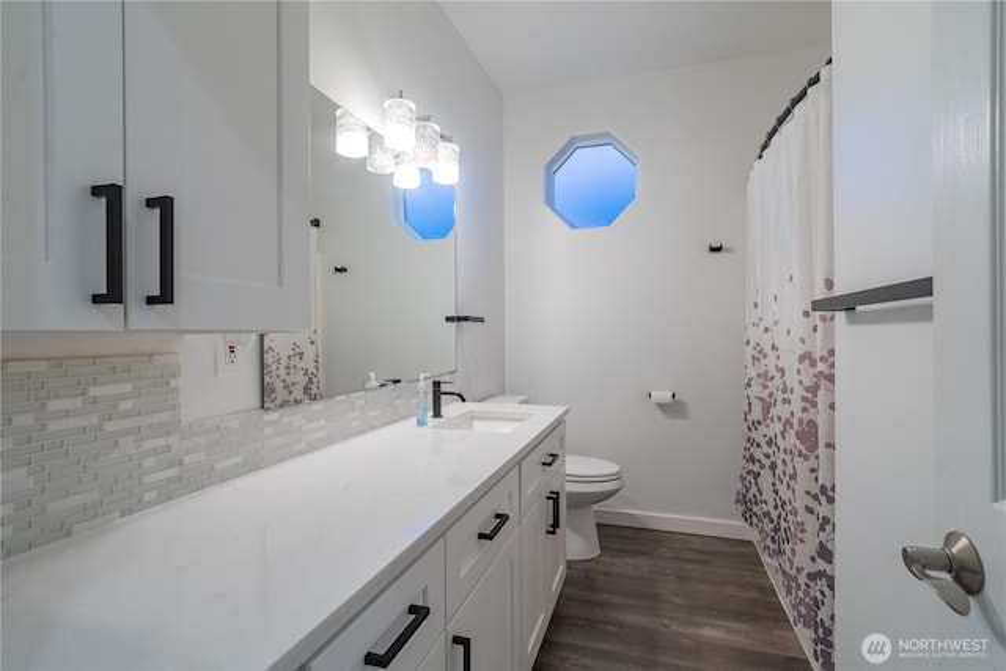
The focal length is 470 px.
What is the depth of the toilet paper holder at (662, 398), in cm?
272.3
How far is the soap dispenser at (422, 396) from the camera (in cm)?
173.8
